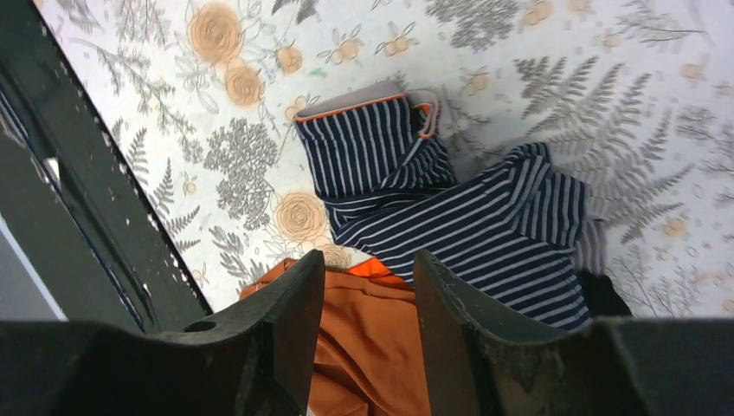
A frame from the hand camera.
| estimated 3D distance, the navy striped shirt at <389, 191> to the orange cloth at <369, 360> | 12.3 cm. |
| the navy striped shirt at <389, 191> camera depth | 25.7 cm. |
